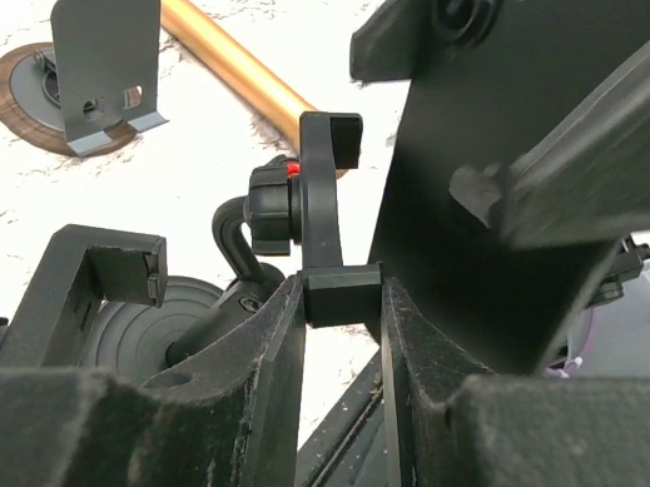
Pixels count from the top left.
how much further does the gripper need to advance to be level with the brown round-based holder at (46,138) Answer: About 16.9 cm.
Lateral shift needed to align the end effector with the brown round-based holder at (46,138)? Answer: 20.3 cm to the left.
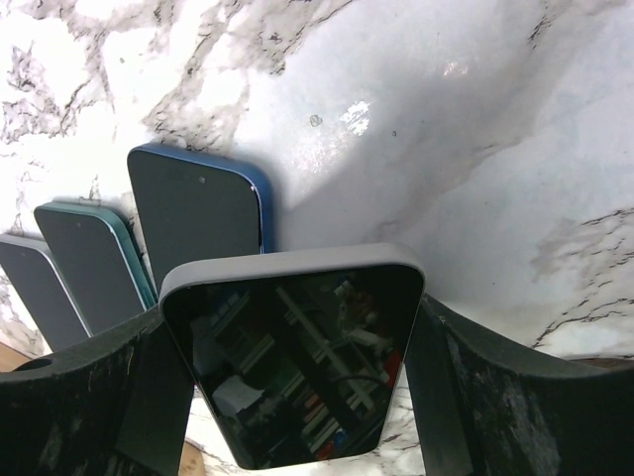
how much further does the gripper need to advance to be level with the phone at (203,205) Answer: About 3.5 cm.
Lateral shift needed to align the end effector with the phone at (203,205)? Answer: 4.2 cm to the left.
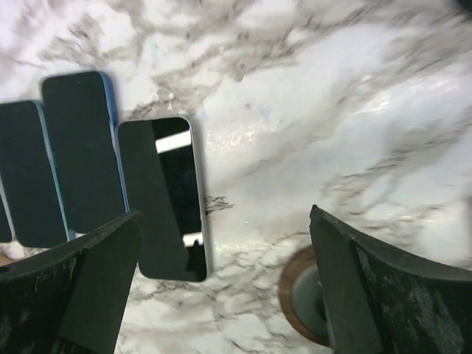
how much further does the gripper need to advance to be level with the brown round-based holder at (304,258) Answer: About 1.8 cm.
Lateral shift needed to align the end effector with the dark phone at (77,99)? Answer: 13.1 cm to the left.
